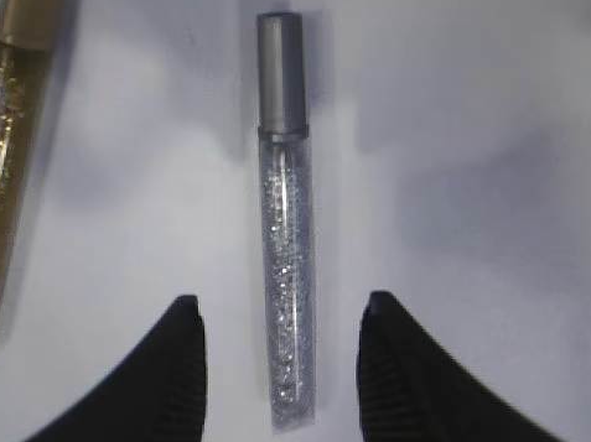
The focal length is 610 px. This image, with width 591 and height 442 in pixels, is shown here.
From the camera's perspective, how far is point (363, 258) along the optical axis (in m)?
0.19

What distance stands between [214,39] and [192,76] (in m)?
0.01

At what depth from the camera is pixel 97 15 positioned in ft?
0.52

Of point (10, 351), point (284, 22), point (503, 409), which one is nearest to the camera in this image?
point (503, 409)

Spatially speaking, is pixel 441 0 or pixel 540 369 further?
pixel 540 369

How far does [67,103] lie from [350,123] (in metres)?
0.08

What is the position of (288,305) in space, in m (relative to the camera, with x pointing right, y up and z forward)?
(-0.002, -0.025, 0.182)

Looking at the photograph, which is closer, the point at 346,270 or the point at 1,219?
the point at 1,219

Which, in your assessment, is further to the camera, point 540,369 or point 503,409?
point 540,369

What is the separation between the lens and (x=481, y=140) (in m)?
0.17

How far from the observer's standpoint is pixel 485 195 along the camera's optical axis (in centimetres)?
18.1

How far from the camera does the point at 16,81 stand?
0.497 ft

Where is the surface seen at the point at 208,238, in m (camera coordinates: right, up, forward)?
(-0.026, -0.005, 0.183)

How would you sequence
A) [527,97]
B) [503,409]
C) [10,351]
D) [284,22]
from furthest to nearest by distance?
[10,351]
[527,97]
[284,22]
[503,409]

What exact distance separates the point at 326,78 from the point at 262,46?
0.02 m

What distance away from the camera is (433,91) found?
0.17 metres

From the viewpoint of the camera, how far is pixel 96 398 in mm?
82

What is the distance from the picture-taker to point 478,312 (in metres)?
0.20

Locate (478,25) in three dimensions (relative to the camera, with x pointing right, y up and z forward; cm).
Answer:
(4.9, 5.3, 16.2)

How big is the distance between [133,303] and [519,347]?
0.12 meters

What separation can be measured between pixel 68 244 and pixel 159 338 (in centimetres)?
9.7

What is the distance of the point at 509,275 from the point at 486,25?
77mm

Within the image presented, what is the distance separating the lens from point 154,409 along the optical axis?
0.259 feet
